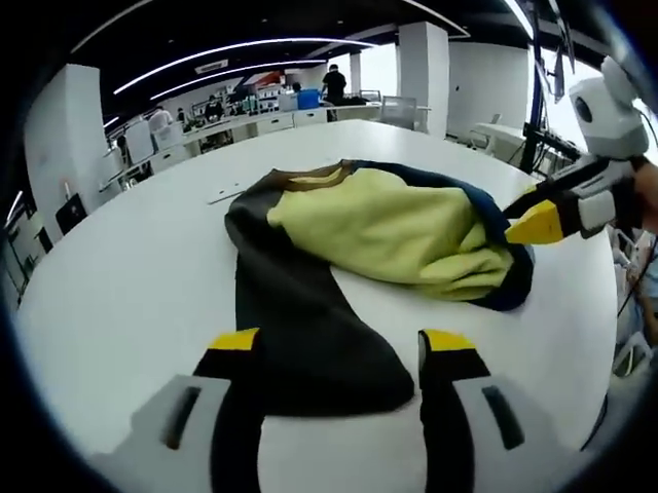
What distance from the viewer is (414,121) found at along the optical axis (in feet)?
7.671

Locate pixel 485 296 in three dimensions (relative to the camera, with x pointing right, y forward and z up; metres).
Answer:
(0.124, 0.148, -0.046)

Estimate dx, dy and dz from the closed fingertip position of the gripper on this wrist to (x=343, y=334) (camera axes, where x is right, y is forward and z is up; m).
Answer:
(0.006, 0.009, -0.011)

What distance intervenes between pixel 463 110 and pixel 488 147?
10.307ft

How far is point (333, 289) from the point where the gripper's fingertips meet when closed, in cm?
5.4

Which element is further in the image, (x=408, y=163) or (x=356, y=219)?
(x=408, y=163)

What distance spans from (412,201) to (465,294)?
0.092 metres

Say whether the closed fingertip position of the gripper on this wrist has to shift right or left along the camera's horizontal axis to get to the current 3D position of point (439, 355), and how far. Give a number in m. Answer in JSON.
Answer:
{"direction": "right", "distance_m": 0.048}

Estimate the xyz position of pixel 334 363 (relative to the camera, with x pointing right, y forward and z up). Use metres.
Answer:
(-0.002, 0.117, -0.074)

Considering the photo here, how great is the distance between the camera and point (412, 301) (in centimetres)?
16.4

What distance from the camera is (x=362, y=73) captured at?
479.2 cm

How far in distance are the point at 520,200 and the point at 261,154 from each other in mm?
599

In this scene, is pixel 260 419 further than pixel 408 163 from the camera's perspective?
No

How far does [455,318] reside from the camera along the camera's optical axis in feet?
0.476

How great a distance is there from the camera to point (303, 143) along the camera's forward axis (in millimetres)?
612

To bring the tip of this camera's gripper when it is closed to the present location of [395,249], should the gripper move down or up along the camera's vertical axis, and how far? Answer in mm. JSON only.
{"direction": "up", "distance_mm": 44}

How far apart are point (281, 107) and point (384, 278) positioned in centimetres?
302.8

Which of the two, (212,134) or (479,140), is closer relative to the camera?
(212,134)

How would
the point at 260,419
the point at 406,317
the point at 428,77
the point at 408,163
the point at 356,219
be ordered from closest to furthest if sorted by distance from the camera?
the point at 260,419 < the point at 406,317 < the point at 356,219 < the point at 408,163 < the point at 428,77

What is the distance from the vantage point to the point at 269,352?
123 millimetres

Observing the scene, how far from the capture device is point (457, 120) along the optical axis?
4004mm

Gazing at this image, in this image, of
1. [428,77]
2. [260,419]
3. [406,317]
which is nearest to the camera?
[260,419]

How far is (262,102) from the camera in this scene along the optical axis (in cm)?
446.8

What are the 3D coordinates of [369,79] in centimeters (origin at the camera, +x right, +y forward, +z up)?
(84.4, 467.1, 440.7)

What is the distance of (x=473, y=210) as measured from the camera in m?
0.165

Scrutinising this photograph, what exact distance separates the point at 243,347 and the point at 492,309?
186 millimetres

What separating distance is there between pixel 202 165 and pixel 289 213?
1.879 feet
